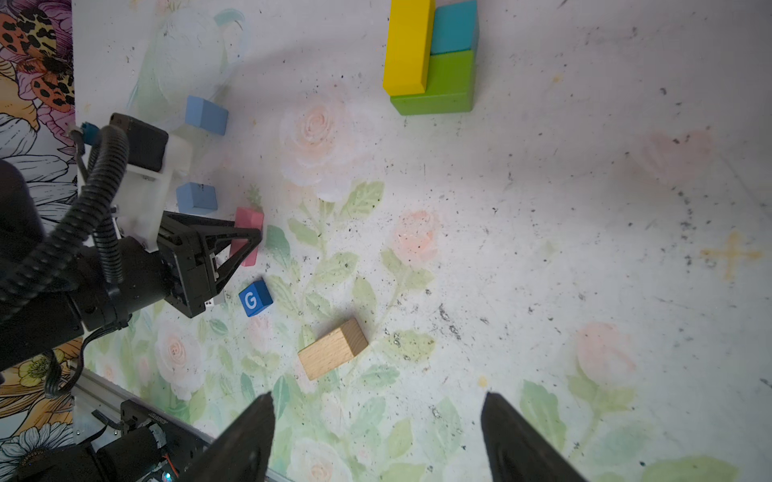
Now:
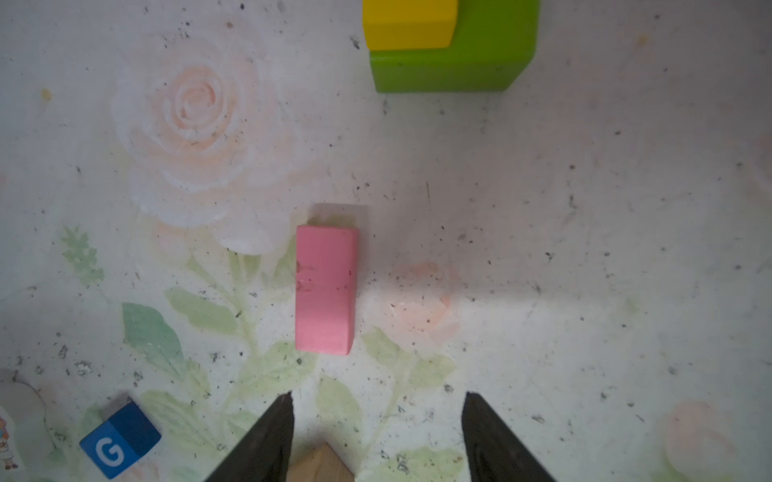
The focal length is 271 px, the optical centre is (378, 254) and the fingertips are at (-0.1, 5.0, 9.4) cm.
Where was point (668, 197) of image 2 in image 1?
[576, 174]
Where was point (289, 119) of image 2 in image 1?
[357, 130]
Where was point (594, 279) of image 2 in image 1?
[524, 226]
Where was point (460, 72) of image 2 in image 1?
[436, 103]
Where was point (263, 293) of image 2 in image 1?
[333, 224]
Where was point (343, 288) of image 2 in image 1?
[374, 223]
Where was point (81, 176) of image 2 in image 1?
[261, 159]
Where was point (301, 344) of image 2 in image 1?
[348, 255]
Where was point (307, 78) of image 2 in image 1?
[368, 109]
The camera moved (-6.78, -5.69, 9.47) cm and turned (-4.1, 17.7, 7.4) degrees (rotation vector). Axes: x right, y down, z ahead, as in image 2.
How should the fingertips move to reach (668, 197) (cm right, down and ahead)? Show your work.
Same point in image 1: (576, 174)
Lens distortion: small
With the camera's turn undone = (576, 174) rotated by (4.1, -17.7, -7.4) degrees = (461, 149)
Shift in x = 461 - 668 = -207 px
Pixels from centre = 461 - 378 = 83 px
Depth = (focal length * move right - pixels from centre * move ahead) / shift = (271 * (-6.78) - 83 * 9.47) / (-207) = (-1837.38 - 786.01) / (-207) = -2623.39 / (-207) = 12.7 cm
Right of the camera ~ 13.6 cm
Down from the camera ~ -2.5 cm
From the fingertips = (right, down, depth) - fingertips = (13.6, -2.5, 12.7) - (-0.1, 5.0, 9.4) = (13.7, -7.5, 3.3) cm
If I closed now, would that point be between the fingertips? no
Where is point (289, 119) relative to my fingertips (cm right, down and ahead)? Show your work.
Same point in image 1: (357, 130)
Lens distortion: small
With the camera's turn undone = (357, 130) rotated by (4.1, -17.7, -7.4) degrees = (245, 103)
Shift in x = 245 - 289 = -44 px
Pixels from centre = 245 - 378 = -133 px
Depth = (focal length * move right - pixels from centre * move ahead) / shift = (271 * (-6.78) - (-133) * 9.47) / (-44) = (-1837.38 - (-1259.51)) / (-44) = -577.87 / (-44) = 13.1 cm
Right of the camera ~ -4.4 cm
Down from the camera ~ -6.2 cm
From the fingertips = (right, down, depth) - fingertips = (-4.4, -6.2, 13.1) - (-0.1, 5.0, 9.4) = (-4.3, -11.2, 3.7) cm
If I closed now, would that point be between the fingertips? no
